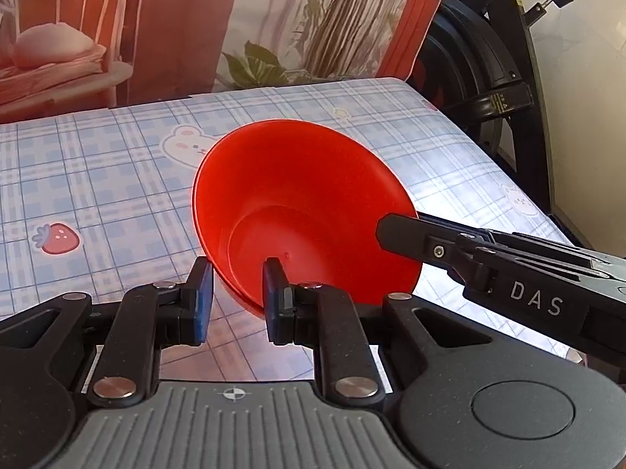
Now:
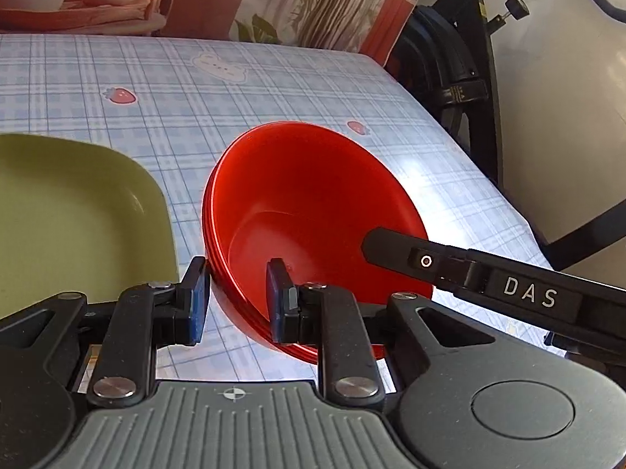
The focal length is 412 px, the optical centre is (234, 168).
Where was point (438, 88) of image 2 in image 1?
[474, 96]
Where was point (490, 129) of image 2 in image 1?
[538, 142]
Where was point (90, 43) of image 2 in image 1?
[18, 141]
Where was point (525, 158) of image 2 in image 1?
[569, 159]
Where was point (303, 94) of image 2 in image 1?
hidden
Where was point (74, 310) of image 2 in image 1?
on the gripper
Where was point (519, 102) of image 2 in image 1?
[558, 95]
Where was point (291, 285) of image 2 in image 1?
on the gripper
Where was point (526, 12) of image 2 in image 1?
out of view
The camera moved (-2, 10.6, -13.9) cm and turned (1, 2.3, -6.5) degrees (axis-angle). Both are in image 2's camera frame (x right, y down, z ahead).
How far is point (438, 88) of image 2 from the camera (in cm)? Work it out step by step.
In image 1: (474, 96)
Lens distortion: too large to triangulate
Depth by eye ≈ 83.4 cm
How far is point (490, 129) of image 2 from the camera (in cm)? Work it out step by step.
In image 1: (538, 142)
Lens distortion: too large to triangulate
Depth by eye ≈ 74.4 cm
